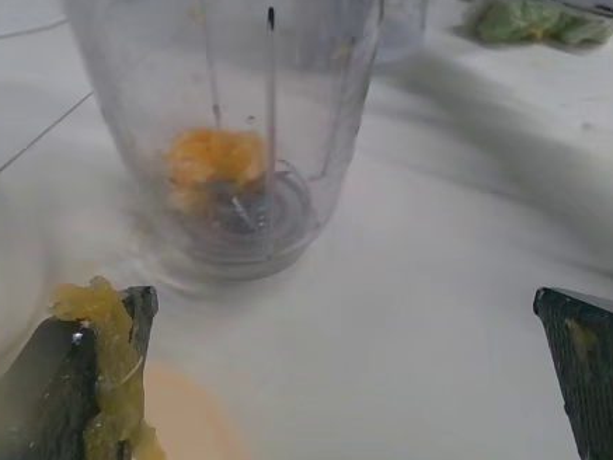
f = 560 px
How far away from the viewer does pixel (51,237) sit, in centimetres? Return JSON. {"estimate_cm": 30}
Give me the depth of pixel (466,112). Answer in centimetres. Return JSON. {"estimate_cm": 40}
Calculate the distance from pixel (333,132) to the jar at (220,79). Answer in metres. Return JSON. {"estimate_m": 0.07}
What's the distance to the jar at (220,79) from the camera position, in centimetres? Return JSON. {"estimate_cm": 18}
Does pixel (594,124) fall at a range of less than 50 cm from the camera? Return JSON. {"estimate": true}
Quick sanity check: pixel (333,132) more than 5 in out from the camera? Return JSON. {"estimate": true}
